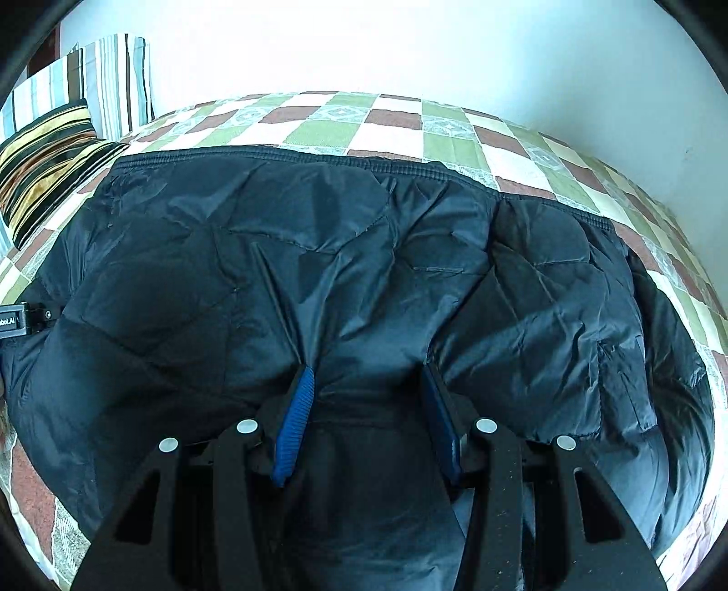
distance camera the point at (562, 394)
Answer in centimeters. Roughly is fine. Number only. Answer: 10
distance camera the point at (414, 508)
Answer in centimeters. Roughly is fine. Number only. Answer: 8
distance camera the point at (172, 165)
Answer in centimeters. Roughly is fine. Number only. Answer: 17
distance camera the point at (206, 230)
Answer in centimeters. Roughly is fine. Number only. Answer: 14
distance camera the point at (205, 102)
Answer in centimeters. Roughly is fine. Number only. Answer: 59
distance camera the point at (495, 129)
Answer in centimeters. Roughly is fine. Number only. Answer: 45
